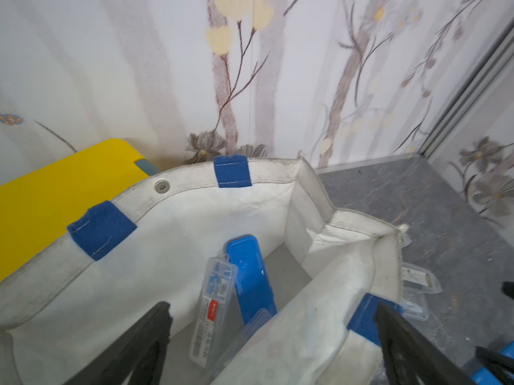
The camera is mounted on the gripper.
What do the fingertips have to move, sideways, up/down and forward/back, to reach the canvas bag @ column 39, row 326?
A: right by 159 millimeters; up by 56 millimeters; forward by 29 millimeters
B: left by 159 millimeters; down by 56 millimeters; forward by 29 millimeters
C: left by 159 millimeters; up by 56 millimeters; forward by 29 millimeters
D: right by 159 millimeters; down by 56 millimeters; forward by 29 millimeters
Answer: B: left by 159 millimeters; down by 56 millimeters; forward by 29 millimeters
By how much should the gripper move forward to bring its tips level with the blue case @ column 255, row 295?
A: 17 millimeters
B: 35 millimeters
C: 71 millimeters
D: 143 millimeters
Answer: D: 143 millimeters
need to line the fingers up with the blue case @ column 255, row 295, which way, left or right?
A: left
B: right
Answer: A: left
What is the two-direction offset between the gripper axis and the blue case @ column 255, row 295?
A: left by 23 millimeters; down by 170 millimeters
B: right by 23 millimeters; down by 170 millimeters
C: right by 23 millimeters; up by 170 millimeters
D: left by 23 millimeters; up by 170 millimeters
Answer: A: left by 23 millimeters; down by 170 millimeters
